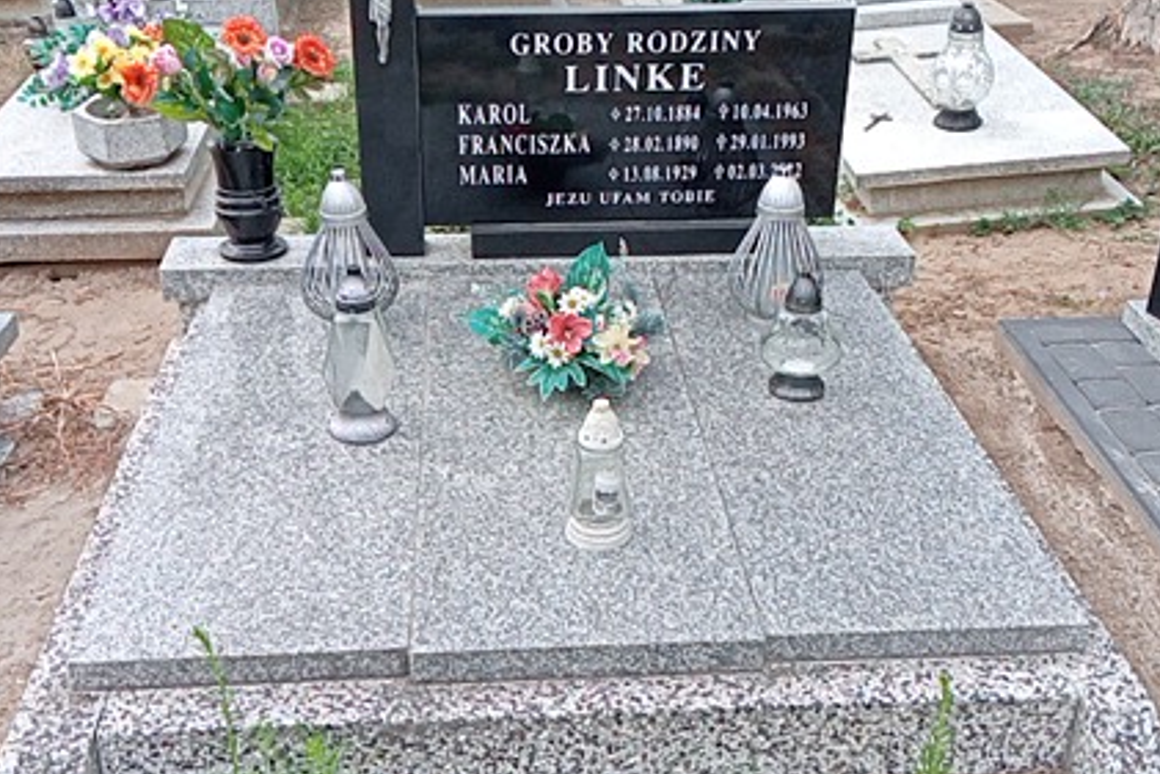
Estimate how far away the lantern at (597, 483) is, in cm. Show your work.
Endpoints: (597, 398), (597, 551)
Physical span ≈ 25.5 cm
Span in pixels = 551 - 398 = 153 px
Focal length ≈ 1430 px
Distance from the camera = focal length × physical span / span in pixels = 1430 × 25.5 / 153 = 238.3 cm
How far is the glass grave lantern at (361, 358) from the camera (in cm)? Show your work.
Endpoints: (350, 272), (364, 445)
Physical span ≈ 32.7 cm
Span in pixels = √((364 - 350)² + (445 - 272)²) = 174 px
Distance from the camera = focal length × physical span / span in pixels = 1430 × 32.7 / 174 = 268.7 cm
